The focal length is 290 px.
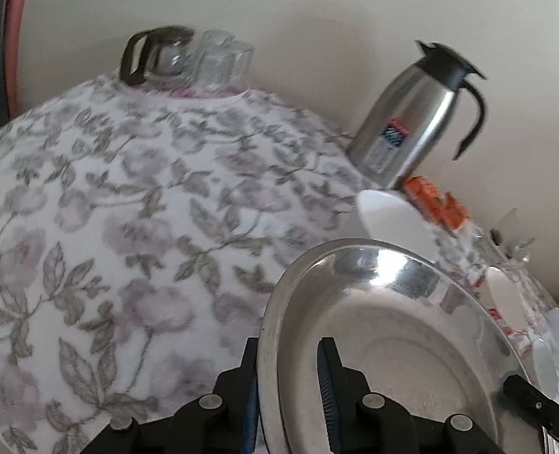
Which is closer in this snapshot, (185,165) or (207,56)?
(185,165)

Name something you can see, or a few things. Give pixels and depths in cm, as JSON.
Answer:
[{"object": "flowered tablecloth", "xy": [107, 230], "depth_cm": 25.7}, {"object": "steel thermos jug", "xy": [413, 120], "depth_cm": 41.3}, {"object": "round steel plate", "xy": [408, 373], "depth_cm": 15.7}]

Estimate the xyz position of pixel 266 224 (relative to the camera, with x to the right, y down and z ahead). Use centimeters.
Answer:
(-1.4, -0.3, 33.3)

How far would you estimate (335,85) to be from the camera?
571mm

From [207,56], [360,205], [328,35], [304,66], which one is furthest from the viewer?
[304,66]

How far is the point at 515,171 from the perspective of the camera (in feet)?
1.654

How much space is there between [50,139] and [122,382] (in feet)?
1.141

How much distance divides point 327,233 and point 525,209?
0.575 metres

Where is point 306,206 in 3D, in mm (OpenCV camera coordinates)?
(35, -26, 379)

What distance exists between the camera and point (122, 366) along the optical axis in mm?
184

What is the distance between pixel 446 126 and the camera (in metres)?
0.428

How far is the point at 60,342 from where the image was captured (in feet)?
0.572

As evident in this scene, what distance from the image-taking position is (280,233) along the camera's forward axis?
331 millimetres

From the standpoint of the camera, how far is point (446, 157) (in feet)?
1.857

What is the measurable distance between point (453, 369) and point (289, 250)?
0.205 metres

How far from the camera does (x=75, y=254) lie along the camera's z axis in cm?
22.8

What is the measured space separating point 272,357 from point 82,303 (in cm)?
19.6

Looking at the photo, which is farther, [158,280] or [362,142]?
[362,142]
